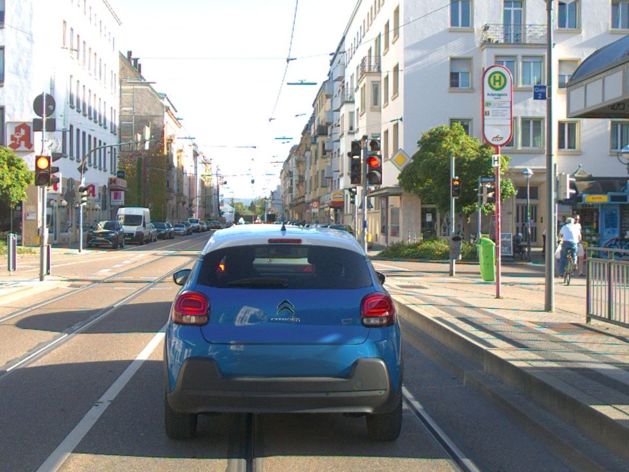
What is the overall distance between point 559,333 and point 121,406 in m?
5.10

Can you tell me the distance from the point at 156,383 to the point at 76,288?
12.7 meters

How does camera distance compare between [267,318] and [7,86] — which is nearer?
[267,318]

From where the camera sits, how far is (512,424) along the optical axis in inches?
273

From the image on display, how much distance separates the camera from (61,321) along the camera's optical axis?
43.8 feet

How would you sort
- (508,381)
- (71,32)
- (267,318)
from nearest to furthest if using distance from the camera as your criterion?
(267,318), (508,381), (71,32)

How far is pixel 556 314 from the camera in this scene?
40.8 feet

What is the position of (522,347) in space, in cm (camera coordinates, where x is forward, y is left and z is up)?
(865, -203, -103)

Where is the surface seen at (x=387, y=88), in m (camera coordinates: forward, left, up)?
(55.65, -4.65, 8.92)

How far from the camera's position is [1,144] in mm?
47207

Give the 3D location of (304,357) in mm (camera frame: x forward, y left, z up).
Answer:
(5781, 66, -760)

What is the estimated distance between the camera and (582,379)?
6.78 m

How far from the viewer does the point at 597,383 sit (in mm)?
6645

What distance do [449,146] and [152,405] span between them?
32713mm

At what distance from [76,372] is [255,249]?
362 centimetres

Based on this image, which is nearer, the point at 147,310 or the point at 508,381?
the point at 508,381

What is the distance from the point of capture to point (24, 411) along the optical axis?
706 centimetres

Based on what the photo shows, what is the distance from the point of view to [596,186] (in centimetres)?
3997

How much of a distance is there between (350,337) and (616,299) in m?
6.05

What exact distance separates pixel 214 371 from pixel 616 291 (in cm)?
666

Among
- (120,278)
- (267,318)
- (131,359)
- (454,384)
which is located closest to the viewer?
(267,318)

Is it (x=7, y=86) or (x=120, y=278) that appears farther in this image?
(x=7, y=86)

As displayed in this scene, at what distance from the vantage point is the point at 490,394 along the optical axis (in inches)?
305
